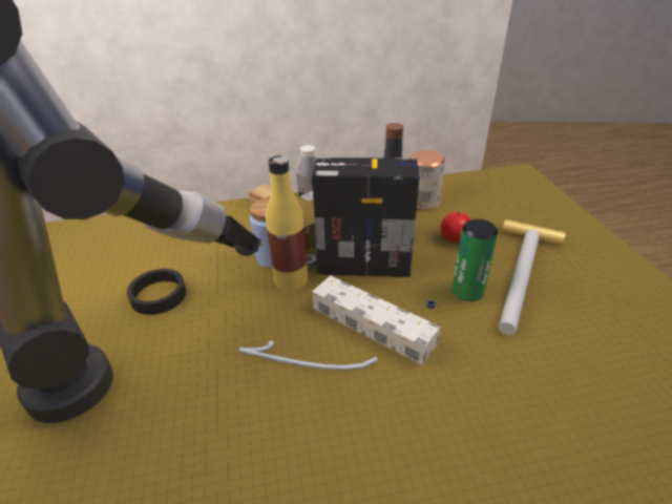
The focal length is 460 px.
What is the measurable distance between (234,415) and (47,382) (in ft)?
0.75

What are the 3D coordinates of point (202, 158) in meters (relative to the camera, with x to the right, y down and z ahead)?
(-0.357, -0.251, 1.223)

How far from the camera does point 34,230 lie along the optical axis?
488mm

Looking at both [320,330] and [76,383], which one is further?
[320,330]

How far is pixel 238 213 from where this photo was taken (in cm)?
99.5

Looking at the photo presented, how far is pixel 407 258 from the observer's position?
78.6cm

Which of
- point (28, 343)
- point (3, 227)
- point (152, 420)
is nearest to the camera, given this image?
point (3, 227)

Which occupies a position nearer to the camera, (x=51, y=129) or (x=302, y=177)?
(x=51, y=129)

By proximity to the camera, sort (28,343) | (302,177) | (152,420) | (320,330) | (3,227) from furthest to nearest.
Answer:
(302,177)
(320,330)
(152,420)
(28,343)
(3,227)

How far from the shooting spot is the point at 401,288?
789 millimetres

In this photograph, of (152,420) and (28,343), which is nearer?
(28,343)

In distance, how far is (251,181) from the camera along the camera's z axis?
129.1cm

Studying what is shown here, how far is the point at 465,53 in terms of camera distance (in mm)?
1199

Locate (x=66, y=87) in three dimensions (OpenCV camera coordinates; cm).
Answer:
(-62.2, -38.0, 105.9)

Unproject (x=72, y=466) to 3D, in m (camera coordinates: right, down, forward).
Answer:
(-0.314, 0.257, 0.548)

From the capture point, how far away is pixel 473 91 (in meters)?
1.27

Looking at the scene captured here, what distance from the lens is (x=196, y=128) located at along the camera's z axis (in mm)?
1174

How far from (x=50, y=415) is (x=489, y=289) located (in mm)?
671

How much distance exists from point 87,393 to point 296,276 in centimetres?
34.4

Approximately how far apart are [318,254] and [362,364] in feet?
0.73

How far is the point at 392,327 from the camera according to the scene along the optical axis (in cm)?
66.3

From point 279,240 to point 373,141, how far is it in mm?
667

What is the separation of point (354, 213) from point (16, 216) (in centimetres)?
44.8
